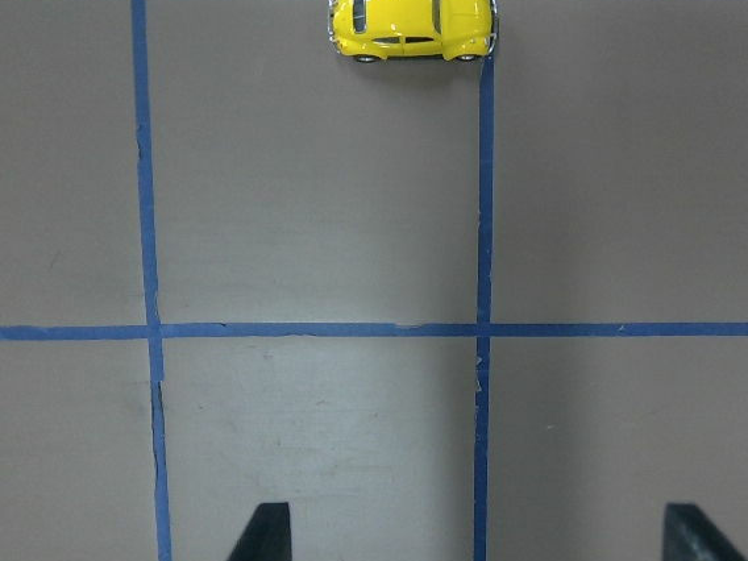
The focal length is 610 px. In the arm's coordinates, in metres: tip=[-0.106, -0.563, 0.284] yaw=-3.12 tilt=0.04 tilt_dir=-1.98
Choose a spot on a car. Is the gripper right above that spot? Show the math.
Car: at (390, 19)
Going straight down, the gripper lands at: (437, 347)
Gap right in the image ≈ -0.027 m
Gap up in the image ≈ 0.220 m
Image right, in the arm's axes = (cos(yaw), sin(yaw)) = (cos(-3.12), sin(-3.12)) = (-1.000, -0.022)
Image up, in the arm's axes = (-sin(yaw), cos(yaw)) = (0.022, -1.000)
Move = gap right × image right + gap up × image up = -0.027 × (-1.000, -0.022) + 0.220 × (0.022, -1.000) = (0.032, -0.219) m
Goal = tip + move = (-0.106, -0.563) + (0.032, -0.219) = (-0.074, -0.782) m
Distance to move = √(0.032² + (-0.219)²) = 0.221 m
Lined up (within 0.02 m)? 0.221 ≥ 0.02, so no
